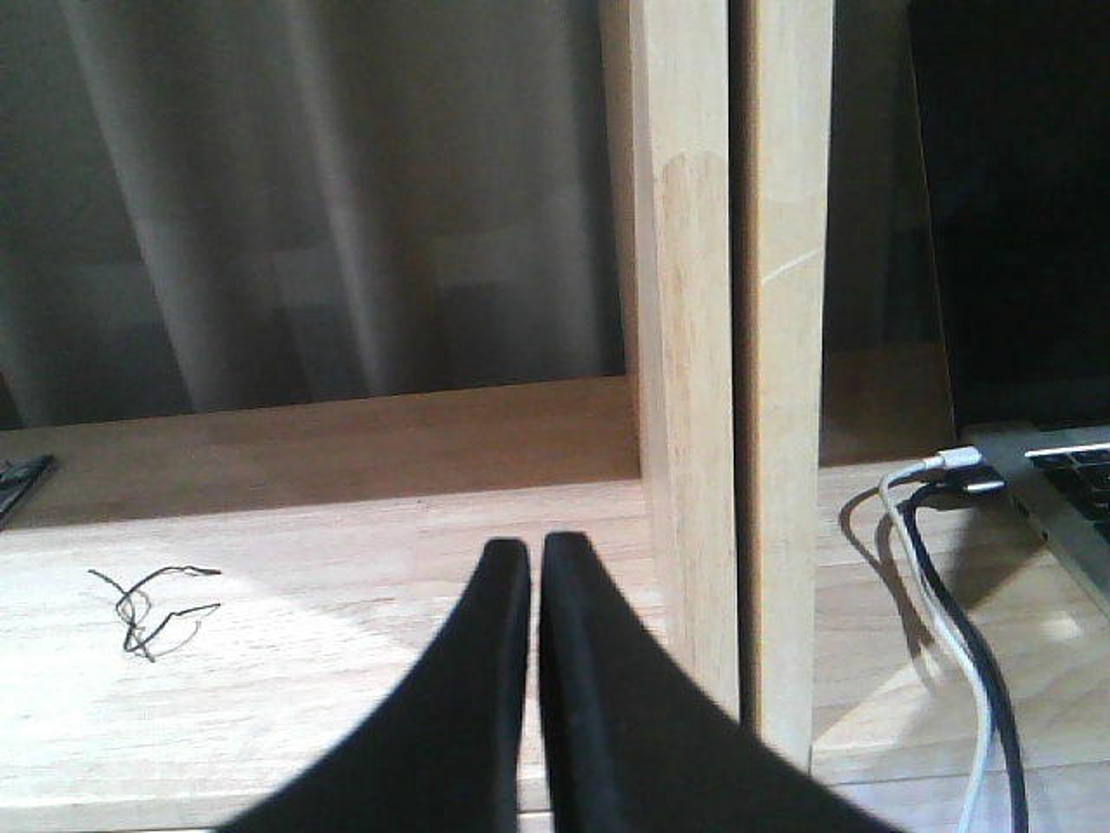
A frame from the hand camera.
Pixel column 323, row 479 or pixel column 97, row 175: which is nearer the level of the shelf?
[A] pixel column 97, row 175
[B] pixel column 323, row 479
[B]
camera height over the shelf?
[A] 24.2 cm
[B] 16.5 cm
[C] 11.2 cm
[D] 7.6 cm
[A]
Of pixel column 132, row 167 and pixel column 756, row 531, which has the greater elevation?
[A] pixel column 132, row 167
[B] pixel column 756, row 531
[A]
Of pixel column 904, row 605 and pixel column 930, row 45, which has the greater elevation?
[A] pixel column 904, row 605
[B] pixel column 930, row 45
[B]
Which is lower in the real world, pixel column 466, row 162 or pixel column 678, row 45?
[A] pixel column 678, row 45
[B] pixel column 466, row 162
[B]
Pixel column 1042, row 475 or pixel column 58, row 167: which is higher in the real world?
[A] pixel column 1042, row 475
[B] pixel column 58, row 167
[B]
